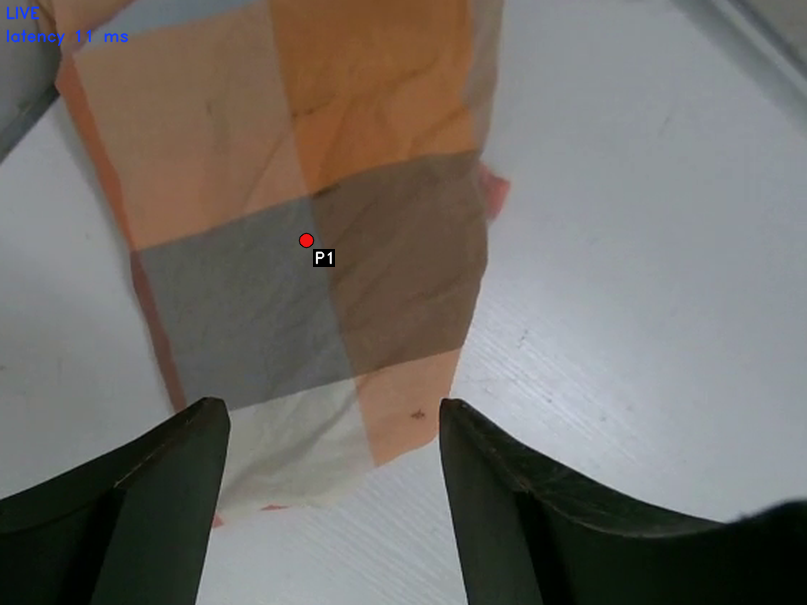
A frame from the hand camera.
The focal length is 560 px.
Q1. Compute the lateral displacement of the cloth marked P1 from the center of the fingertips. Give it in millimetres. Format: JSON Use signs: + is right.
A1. {"right_mm": -17}

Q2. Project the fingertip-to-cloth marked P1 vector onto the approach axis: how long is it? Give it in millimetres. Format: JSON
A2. {"value_mm": 144}

